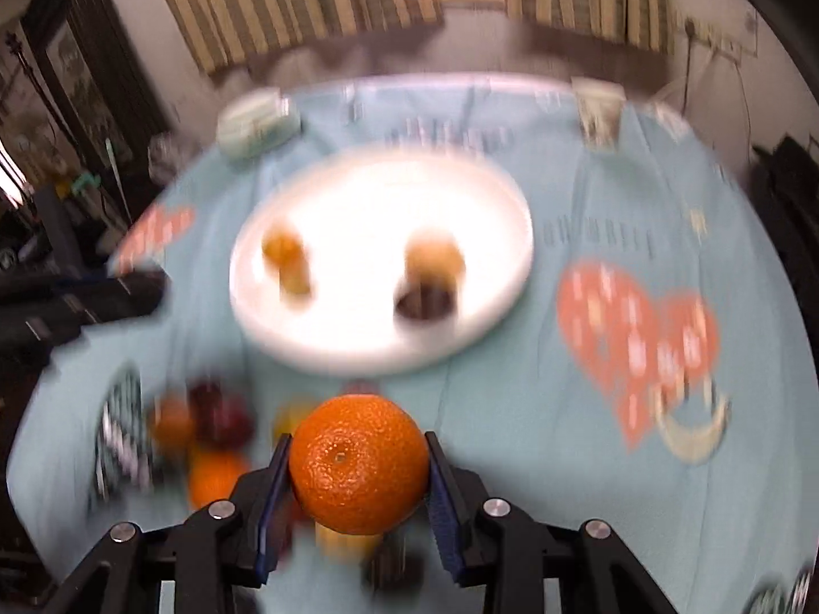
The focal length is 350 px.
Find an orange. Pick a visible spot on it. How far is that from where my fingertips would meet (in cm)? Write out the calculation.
Where the fingertips would meet: pixel (363, 450), depth ~ 12.9 cm
Orange: pixel (357, 465), depth ~ 9.1 cm
Forward = object depth - fingertip depth = 9.1 - 12.9 = -3.8 cm
Right of the fingertips ~ -0.2 cm
Down from the fingertips ~ -0.6 cm
Distance = sqrt(forward**2 + right**2 + down**2) = sqrt((-3.8)**2 + (-0.2)**2 + (-0.6)**2) = 3.9 cm
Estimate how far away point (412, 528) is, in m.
0.18
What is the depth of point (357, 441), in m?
0.09
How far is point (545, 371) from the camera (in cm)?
20.6
